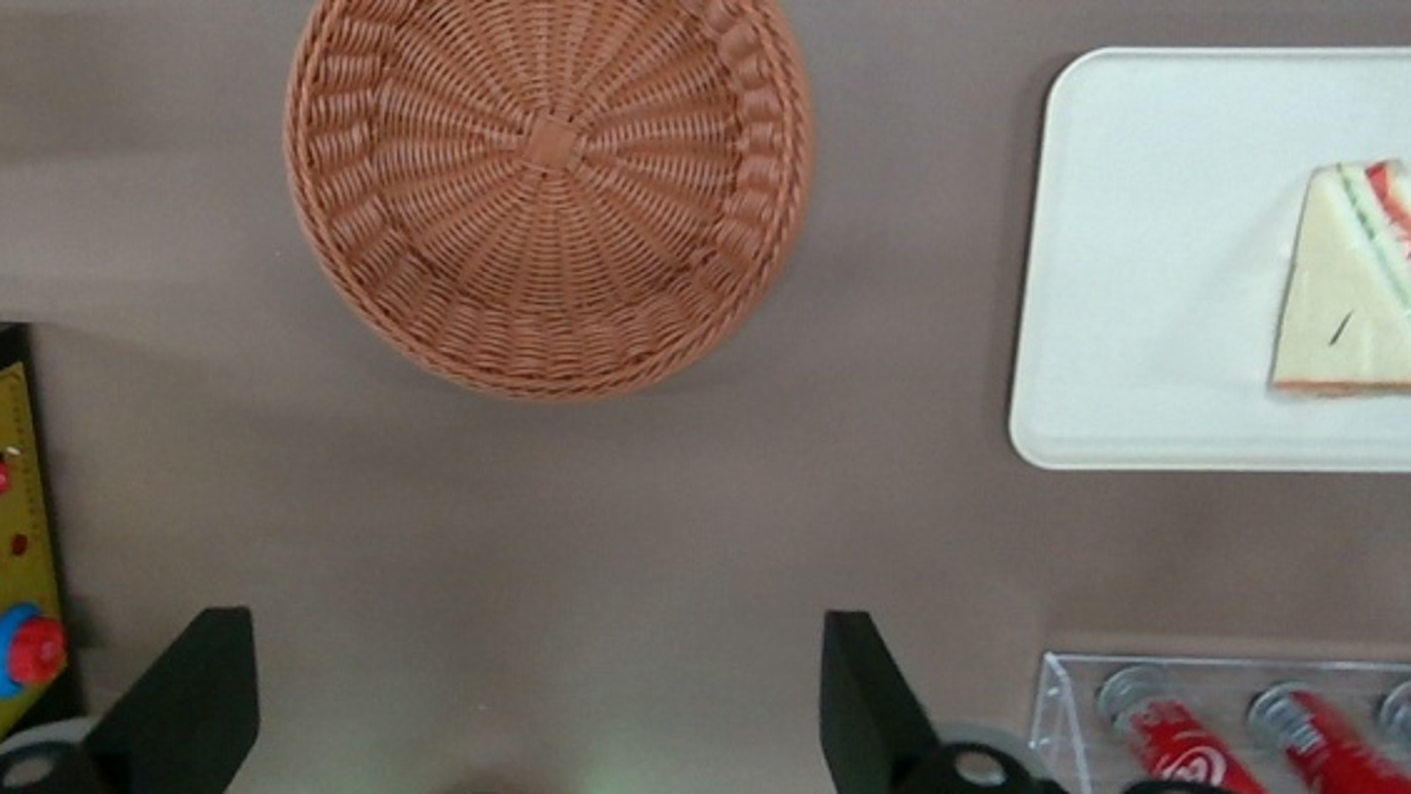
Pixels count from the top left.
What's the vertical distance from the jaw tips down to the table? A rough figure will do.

roughly 45 centimeters

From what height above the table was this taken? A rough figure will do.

roughly 59 centimeters

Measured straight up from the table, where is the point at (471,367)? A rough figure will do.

roughly 5 centimeters

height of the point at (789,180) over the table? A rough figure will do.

roughly 6 centimeters

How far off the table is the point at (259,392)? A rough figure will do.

roughly 0 centimeters

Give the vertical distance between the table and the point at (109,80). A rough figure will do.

roughly 0 centimeters

